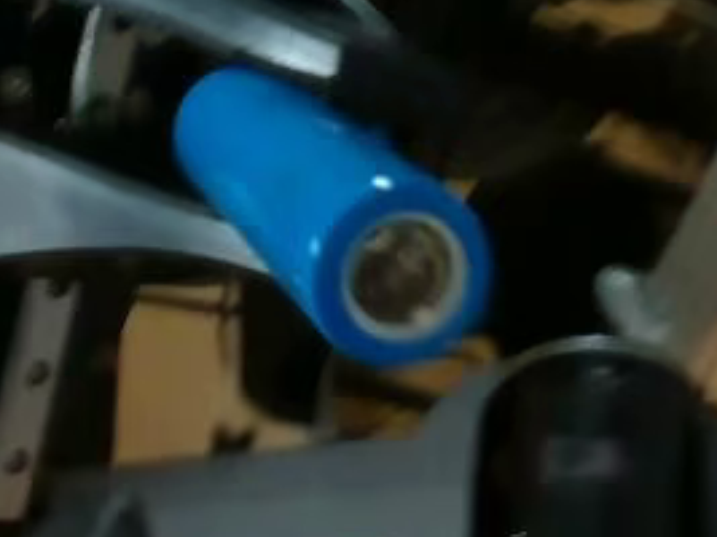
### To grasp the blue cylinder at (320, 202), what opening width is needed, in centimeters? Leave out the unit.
2.0

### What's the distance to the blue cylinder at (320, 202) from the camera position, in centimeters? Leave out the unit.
17.3

